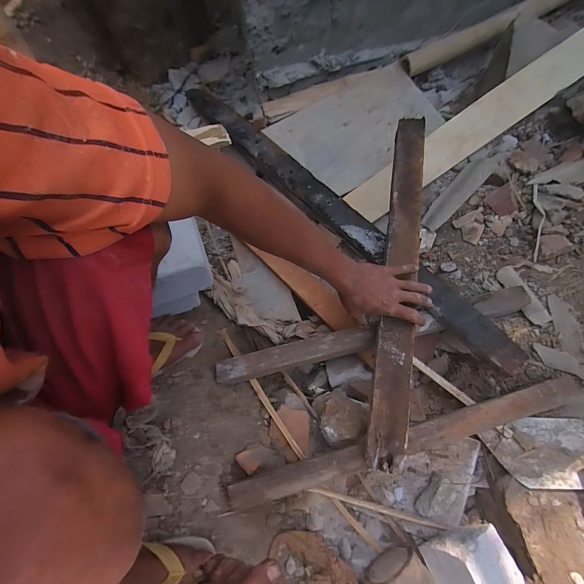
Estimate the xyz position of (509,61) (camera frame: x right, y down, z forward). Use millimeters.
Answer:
(568, -601, 764)

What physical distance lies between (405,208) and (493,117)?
0.43 meters

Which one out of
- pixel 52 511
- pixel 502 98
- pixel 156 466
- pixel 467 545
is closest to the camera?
pixel 52 511

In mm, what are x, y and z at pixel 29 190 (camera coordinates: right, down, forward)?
(-133, -52, 148)

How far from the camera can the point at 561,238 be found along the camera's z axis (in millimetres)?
595

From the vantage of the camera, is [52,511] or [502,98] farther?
[502,98]

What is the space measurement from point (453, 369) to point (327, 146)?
2.111 ft

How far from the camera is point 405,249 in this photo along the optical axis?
20.15 inches

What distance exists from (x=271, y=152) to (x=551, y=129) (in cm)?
71.4

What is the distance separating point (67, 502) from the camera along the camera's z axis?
13.5 cm

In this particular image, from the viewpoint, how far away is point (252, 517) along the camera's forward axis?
1.592 feet

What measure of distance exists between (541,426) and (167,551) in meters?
0.63

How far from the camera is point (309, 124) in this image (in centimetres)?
82.2

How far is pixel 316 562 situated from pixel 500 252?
0.69 m

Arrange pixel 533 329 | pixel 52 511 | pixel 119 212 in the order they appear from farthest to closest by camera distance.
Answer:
1. pixel 533 329
2. pixel 119 212
3. pixel 52 511

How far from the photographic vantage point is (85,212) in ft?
0.57

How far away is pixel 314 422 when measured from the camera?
1.975 feet

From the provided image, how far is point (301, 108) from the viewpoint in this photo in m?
0.84

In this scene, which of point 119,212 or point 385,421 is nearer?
point 119,212

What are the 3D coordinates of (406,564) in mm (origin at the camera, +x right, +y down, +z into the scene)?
(171, 407, 437)

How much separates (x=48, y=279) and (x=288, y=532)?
52.3 cm

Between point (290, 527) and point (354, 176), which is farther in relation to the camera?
point (354, 176)

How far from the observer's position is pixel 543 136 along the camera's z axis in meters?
0.73
